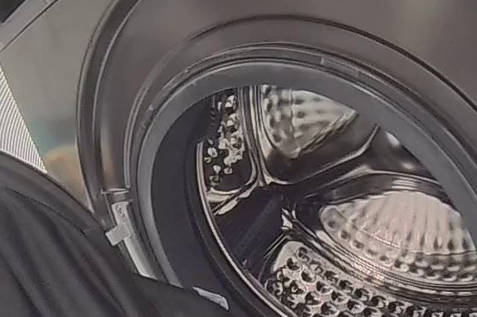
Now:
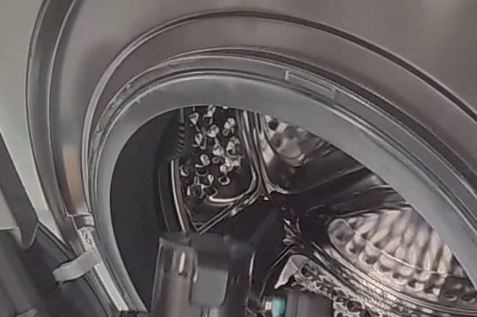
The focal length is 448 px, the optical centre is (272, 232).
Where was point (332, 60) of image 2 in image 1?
[352, 51]
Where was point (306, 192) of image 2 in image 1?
[301, 182]
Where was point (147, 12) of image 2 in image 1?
[205, 14]
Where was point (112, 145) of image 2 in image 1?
[160, 123]
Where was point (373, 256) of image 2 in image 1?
[361, 241]
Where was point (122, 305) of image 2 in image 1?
[150, 275]
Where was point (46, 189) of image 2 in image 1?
[85, 167]
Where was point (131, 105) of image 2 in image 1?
[183, 88]
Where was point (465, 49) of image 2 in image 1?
[444, 41]
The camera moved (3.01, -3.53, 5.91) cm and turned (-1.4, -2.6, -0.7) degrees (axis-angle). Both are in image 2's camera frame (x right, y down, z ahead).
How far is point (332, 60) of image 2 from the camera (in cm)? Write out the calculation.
In image 1: (352, 51)
Lens distortion: too large to triangulate
Depth by eye ~ 15.4 cm
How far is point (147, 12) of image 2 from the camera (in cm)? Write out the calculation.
In image 1: (205, 14)
Lens distortion: too large to triangulate
Depth by eye ~ 19.0 cm
